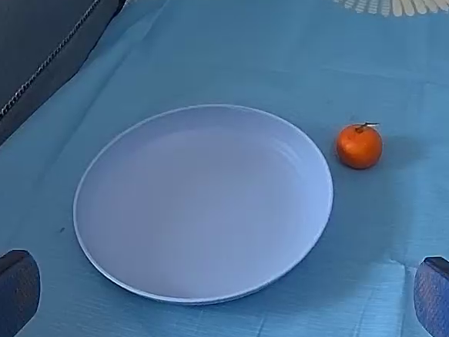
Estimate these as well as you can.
[request] Would you say the pale blue plate is wider than 9 centimetres? Reply YES or NO.
[reply] YES
[request] What depth does the camera see the pale blue plate at? In centimetres, please.
[reply] 45.7
[request] What's the camera's distance to the blue patterned cloth? In centimetres, please.
[reply] 56.3
